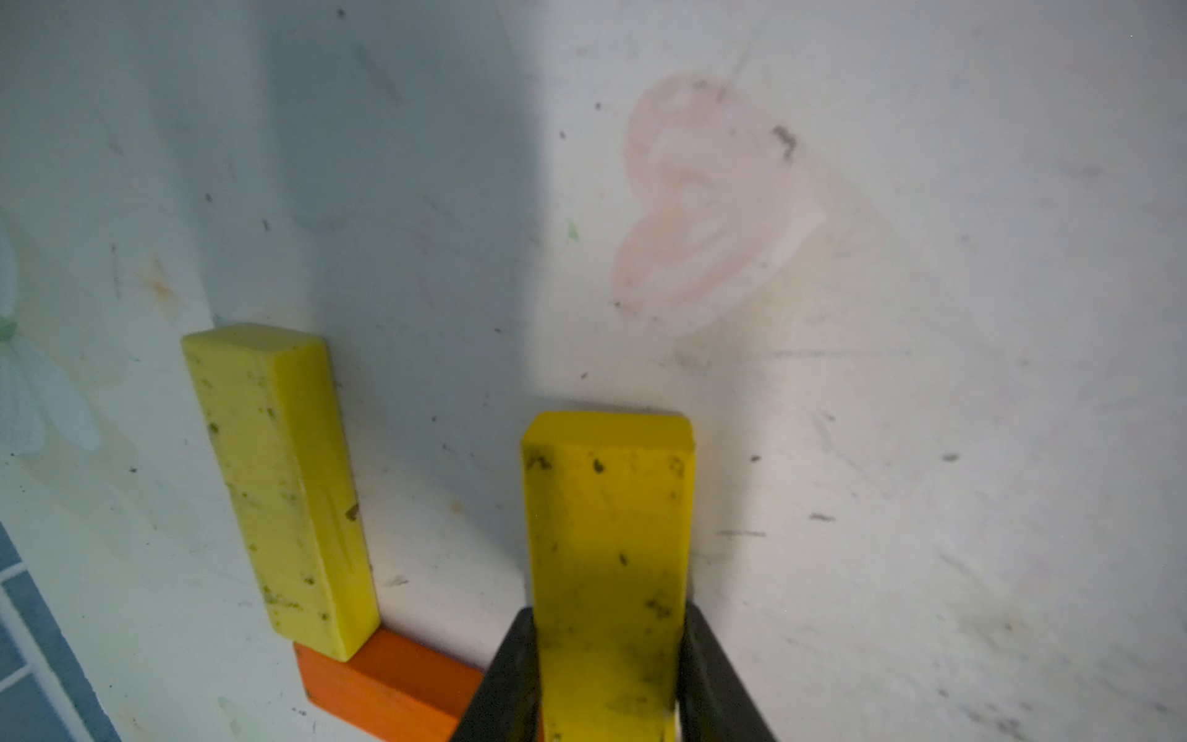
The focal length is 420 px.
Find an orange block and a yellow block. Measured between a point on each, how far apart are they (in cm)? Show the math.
Orange block: at (402, 691), depth ≈ 11.7 cm
Yellow block: at (261, 377), depth ≈ 9.1 cm
Offset across the image ≈ 8.4 cm
Depth offset = 11.7 − 9.1 = 2.6 cm
Straight-line distance = √(offset across the image² + depth offset²) = √(8.4² + 2.6²) = 8.8 cm
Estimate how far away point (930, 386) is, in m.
0.065
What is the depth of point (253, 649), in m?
0.173
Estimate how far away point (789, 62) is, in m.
0.057
